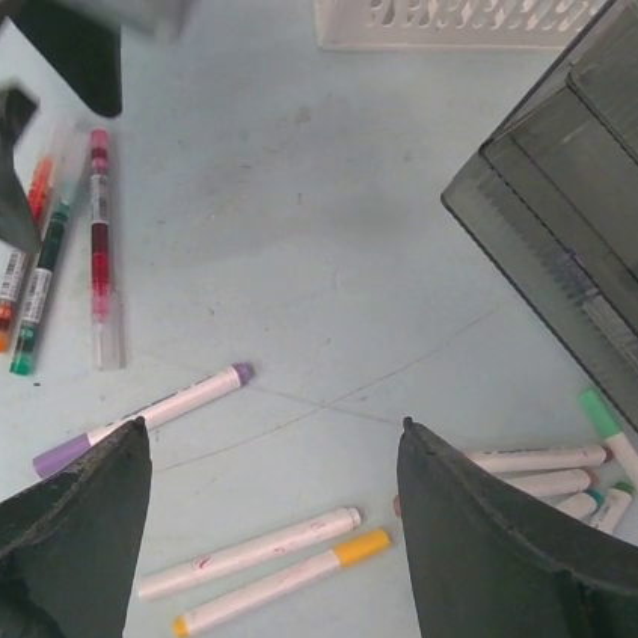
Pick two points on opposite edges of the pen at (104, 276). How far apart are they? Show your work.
True size ≈ 14.2 cm
Opposite edges: (98, 130), (108, 369)
Size in pixels = √((108 − 98)² + (369 − 130)²) = 239 px
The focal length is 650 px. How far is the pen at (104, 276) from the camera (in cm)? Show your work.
Distance from the camera = focal length × true size ÷ size in pixels = 650 × 14.2 ÷ 239 = 38.6 cm
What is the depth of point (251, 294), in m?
0.38
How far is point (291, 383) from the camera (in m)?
0.37
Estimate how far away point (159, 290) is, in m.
0.37
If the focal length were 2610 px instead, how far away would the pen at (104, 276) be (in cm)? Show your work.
Distance from the camera = focal length × true size ÷ size in pixels = 2610 × 14.2 ÷ 239 = 155.1 cm
